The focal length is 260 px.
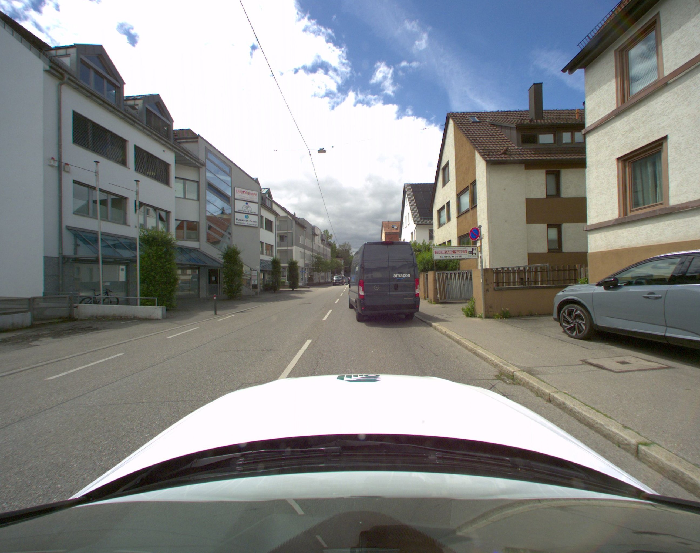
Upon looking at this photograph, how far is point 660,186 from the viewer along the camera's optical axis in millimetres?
6083

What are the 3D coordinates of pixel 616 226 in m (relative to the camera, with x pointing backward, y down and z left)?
(-7.05, -1.28, -7.06)

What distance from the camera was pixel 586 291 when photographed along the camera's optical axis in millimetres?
5034

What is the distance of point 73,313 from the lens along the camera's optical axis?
10.5 meters

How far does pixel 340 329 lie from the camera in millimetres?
7800

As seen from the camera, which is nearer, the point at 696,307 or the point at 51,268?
the point at 696,307

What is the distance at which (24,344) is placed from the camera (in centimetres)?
667

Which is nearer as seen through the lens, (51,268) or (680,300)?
(680,300)

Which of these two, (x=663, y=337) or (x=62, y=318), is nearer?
(x=663, y=337)

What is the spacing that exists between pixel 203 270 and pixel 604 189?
23.2 meters

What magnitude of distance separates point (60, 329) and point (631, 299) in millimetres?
14734

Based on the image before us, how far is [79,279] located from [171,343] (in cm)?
1045

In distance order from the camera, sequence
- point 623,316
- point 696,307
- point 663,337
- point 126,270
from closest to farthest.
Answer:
point 696,307, point 663,337, point 623,316, point 126,270

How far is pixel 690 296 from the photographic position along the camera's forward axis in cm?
348

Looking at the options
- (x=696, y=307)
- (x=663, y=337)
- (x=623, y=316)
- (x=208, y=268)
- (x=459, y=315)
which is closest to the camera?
(x=696, y=307)

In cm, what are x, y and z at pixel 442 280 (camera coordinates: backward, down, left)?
(-1357, 28, -455)

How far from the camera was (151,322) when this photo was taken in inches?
379

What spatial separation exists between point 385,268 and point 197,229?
61.5 ft

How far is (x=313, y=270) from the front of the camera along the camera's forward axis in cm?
5059

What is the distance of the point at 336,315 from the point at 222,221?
53.1 feet

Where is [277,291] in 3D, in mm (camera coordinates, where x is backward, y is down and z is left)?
(-28751, 1825, 8492)

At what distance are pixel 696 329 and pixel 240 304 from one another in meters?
16.8

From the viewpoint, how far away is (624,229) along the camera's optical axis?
6.84m
